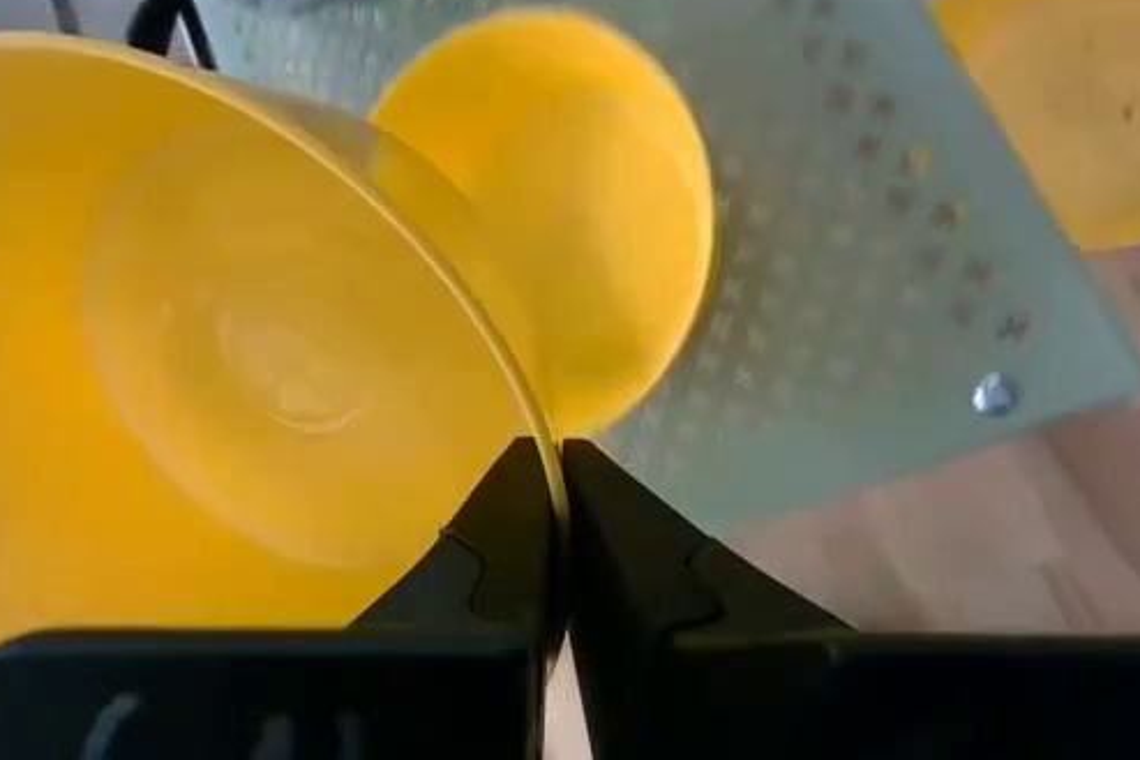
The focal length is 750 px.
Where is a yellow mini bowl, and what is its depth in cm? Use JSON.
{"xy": [538, 105], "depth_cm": 23.7}
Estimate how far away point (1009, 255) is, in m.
0.182
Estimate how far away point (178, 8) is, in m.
0.535
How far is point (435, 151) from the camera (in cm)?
24.1
